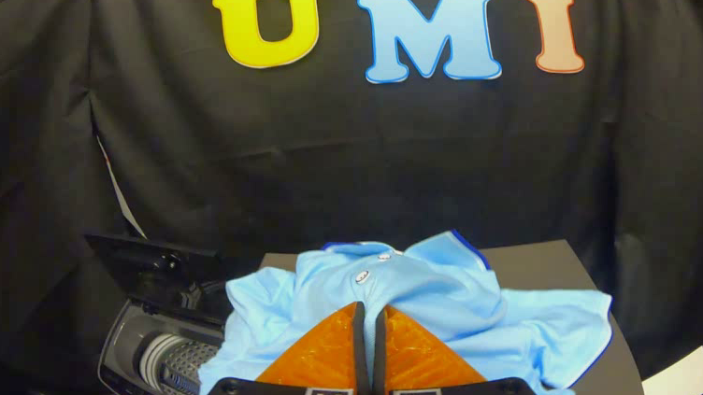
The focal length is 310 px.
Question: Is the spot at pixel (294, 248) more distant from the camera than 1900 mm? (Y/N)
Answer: N

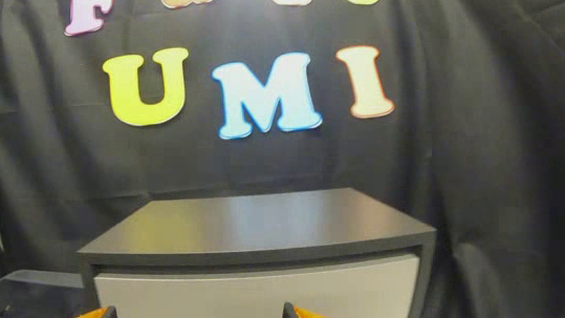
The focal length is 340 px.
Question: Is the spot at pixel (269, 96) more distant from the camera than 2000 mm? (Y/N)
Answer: N

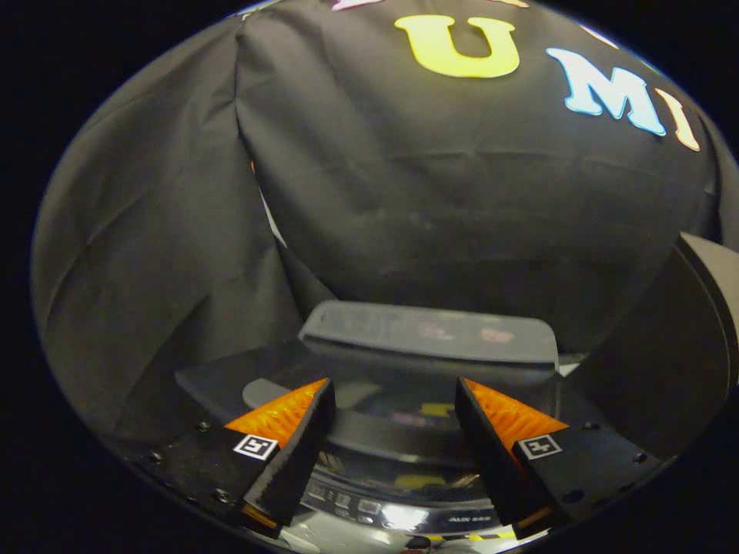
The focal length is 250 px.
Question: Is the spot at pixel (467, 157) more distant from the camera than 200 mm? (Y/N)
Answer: Y

